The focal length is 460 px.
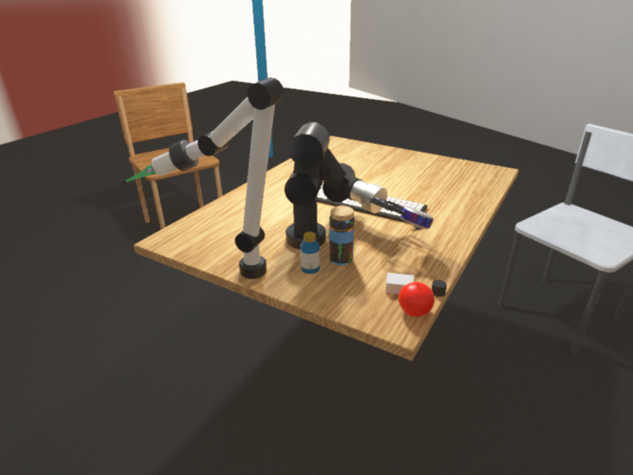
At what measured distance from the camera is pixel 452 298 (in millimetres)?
2318

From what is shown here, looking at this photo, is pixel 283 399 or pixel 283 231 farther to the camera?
pixel 283 399

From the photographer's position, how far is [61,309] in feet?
7.530

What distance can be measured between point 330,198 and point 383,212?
0.631 feet

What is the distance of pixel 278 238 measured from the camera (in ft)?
4.404

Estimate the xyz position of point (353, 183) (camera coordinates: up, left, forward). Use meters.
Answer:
(0.157, -0.107, 1.322)

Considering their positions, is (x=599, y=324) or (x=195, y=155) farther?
(x=599, y=324)

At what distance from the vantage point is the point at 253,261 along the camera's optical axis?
1.155m

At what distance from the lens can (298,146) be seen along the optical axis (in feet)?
3.744

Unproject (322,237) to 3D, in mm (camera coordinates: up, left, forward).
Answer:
(-1, -16, 1290)

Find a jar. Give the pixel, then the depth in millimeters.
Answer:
[342,235], 1161 millimeters

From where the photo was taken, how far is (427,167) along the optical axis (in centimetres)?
180.8

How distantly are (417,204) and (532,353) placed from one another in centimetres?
100.0

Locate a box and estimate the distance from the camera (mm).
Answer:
(397, 282), 1099 mm

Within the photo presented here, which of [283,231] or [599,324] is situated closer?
[283,231]

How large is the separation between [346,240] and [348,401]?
875 millimetres

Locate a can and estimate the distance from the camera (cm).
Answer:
(417, 217), 118.0 cm

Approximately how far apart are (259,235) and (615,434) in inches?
59.01

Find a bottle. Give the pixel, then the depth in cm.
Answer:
(309,254), 115.4 cm

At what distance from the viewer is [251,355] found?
199.5cm

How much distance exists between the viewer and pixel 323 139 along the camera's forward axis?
1.155m
